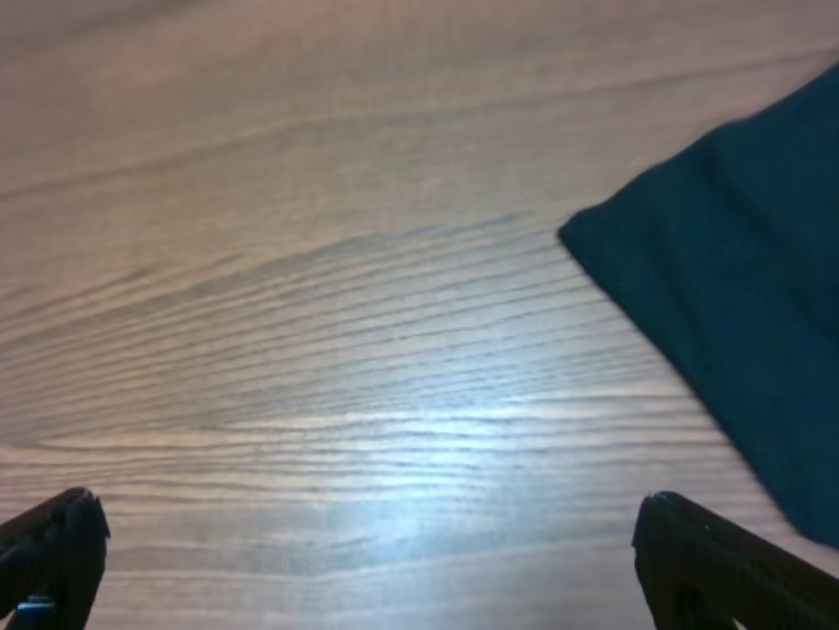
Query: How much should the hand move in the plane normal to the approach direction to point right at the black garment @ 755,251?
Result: It's 22 cm right and 3 cm down in the gripper's frame.
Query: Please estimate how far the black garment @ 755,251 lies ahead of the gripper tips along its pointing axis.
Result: 24 cm or so.
